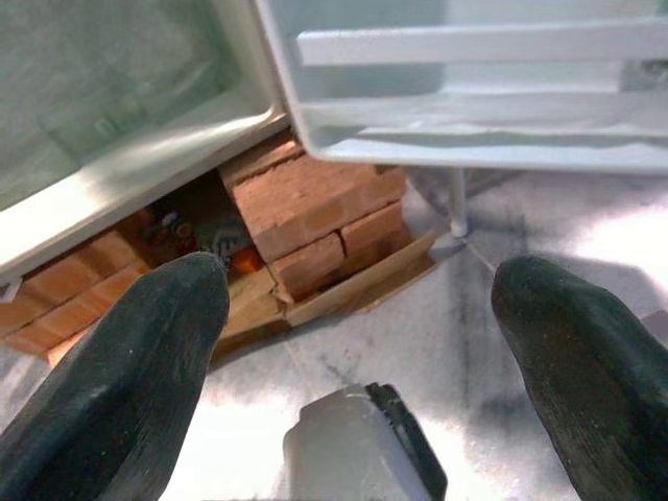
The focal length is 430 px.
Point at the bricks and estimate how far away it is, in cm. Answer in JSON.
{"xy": [314, 209], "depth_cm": 52.4}
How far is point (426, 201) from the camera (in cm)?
73.9
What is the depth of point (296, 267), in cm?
58.6
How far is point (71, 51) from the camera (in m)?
0.455
